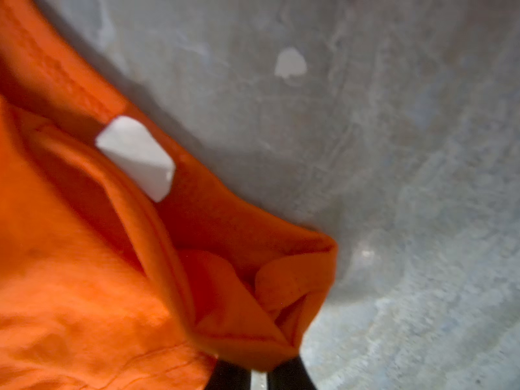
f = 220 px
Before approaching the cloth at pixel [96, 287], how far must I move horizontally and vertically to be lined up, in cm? It needs 6 centimetres to the left and 2 centimetres up.
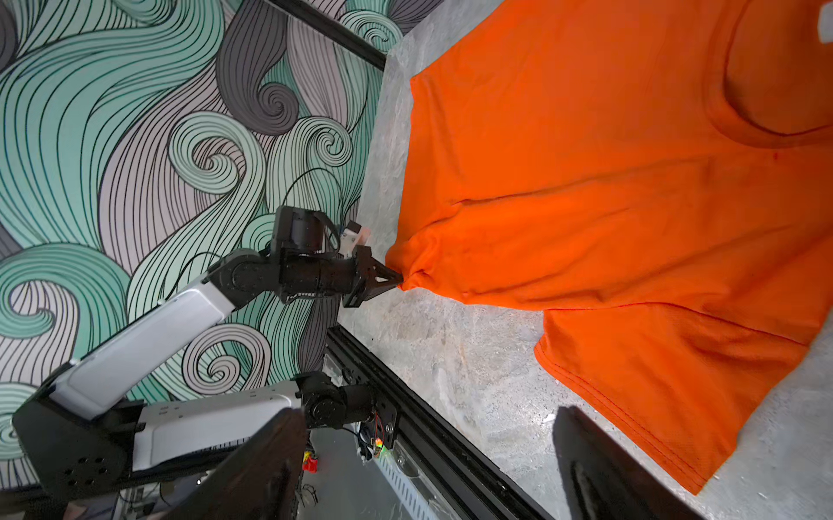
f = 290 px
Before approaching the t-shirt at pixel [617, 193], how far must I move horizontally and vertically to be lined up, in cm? It needs 18 centimetres to the right and 1 centimetre up.
